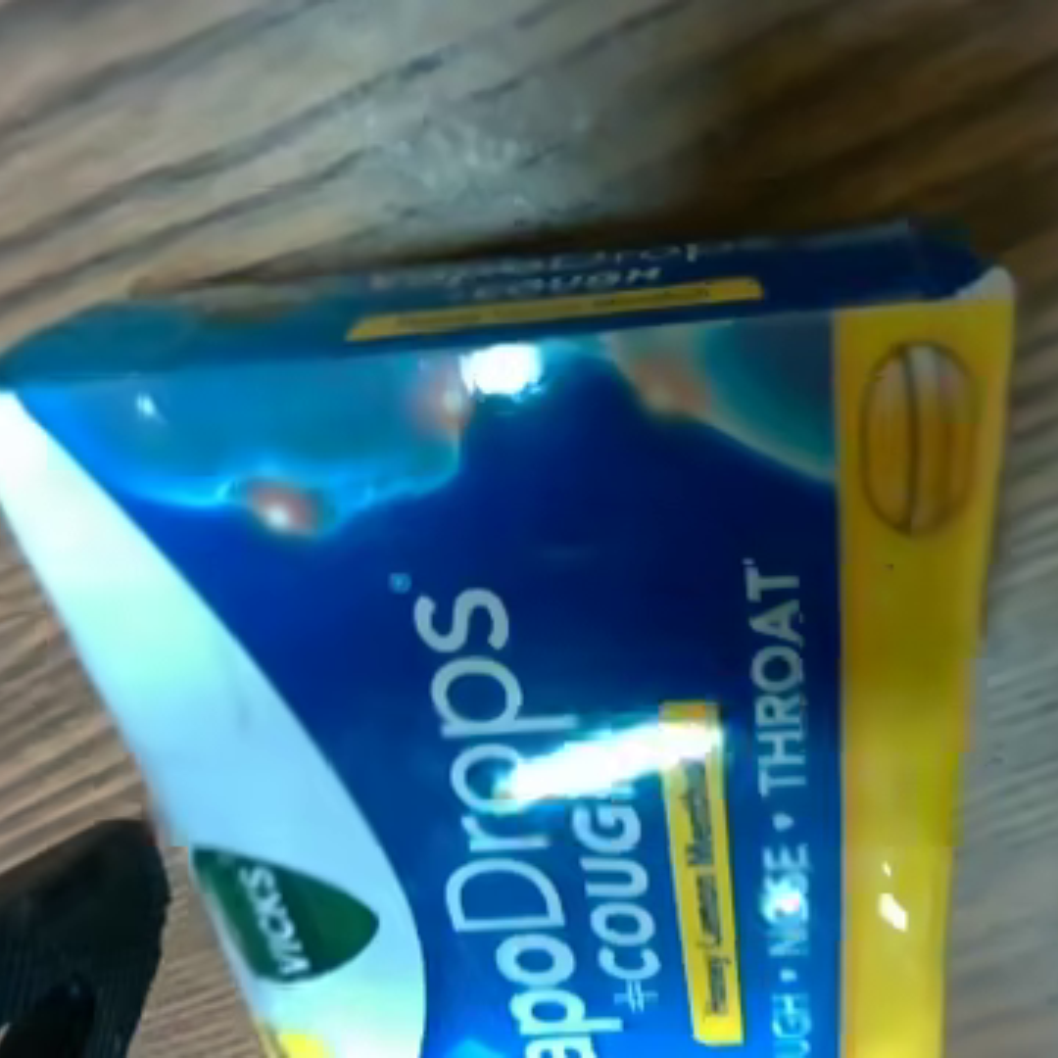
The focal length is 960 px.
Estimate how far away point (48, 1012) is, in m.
0.083
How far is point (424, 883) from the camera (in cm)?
9.2
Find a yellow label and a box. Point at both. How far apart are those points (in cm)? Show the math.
Yellow label: pixel (692, 780), depth ≈ 8.4 cm
Box: pixel (504, 533), depth ≈ 7.5 cm
Gap across the image ≈ 2.7 cm
Depth gap = 8.4 − 7.5 = 0.9 cm
Distance = √(gap across the image² + depth gap²) = √(2.7² + 0.9²) = 2.8 cm
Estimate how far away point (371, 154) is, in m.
0.092
